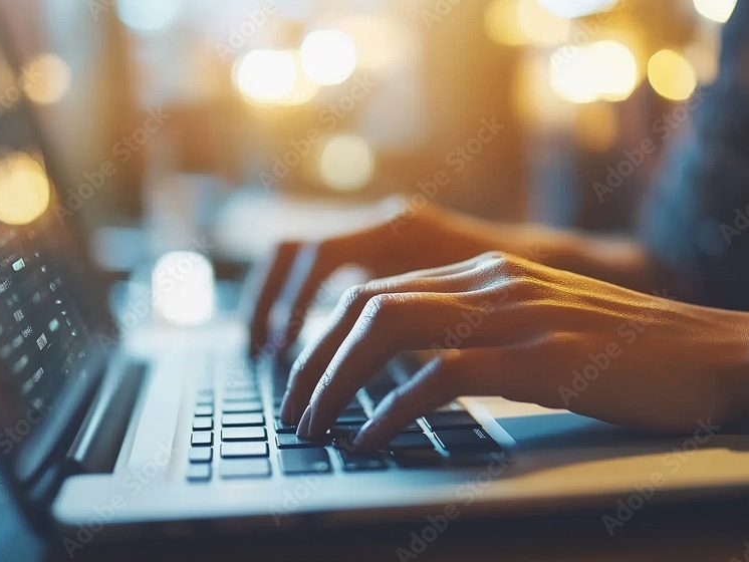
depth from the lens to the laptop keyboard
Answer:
Approximately 11.9 in
